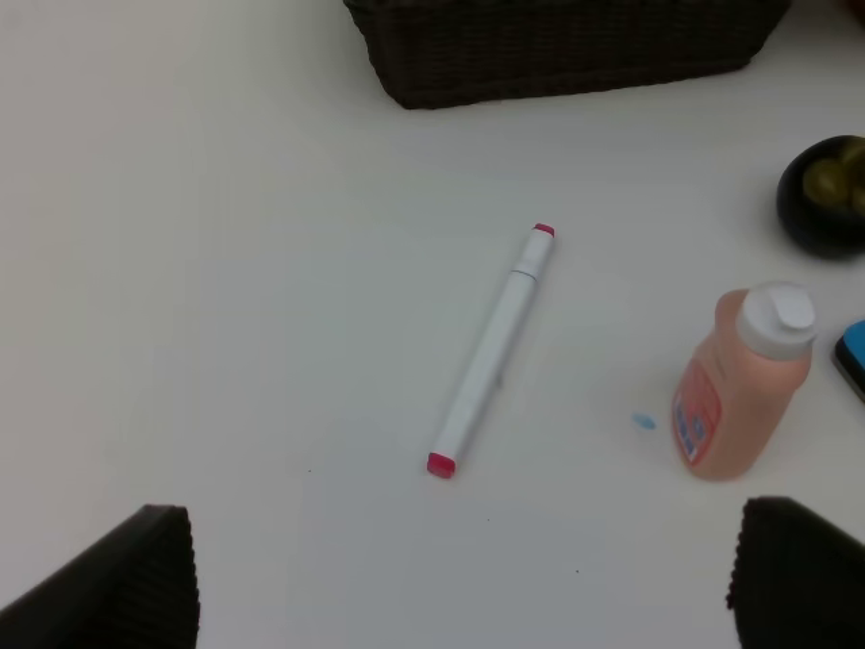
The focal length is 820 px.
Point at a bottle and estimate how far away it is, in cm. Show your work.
Pixel: (746, 371)
Edge pixels: (694, 355), (789, 400)
Size in the image = √((789 - 694)² + (400 - 355)²) = 105 px
Actual size ≈ 4.1 cm
Distance from the camera = focal length × actual size / size in the image = 820 × 4.1 / 105 = 32.0 cm
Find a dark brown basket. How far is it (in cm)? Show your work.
Pixel: (439, 53)
Edge pixels: (369, 54), (753, 54)
Size in the image = 753 - 369 = 384 px
Actual size ≈ 23.1 cm
Distance from the camera = focal length × actual size / size in the image = 820 × 23.1 / 384 = 49.3 cm
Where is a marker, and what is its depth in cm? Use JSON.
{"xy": [503, 327], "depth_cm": 40.2}
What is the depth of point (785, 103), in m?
0.503
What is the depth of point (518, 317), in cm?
40.5
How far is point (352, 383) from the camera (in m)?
0.394
